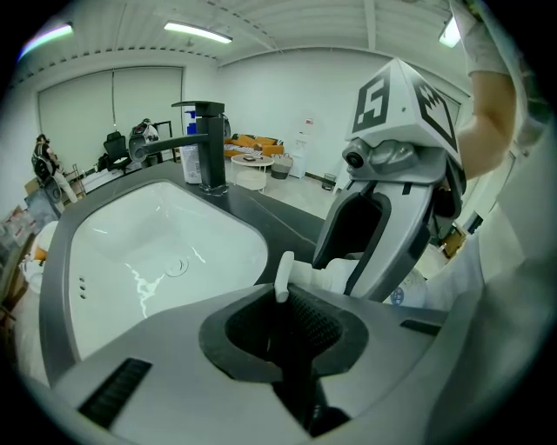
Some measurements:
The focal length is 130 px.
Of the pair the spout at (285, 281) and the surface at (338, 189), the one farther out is the surface at (338, 189).
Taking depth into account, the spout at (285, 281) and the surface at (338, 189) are 288.7 cm apart.
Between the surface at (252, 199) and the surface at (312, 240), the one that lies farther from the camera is the surface at (252, 199).
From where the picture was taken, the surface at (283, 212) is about 25.7 cm away.
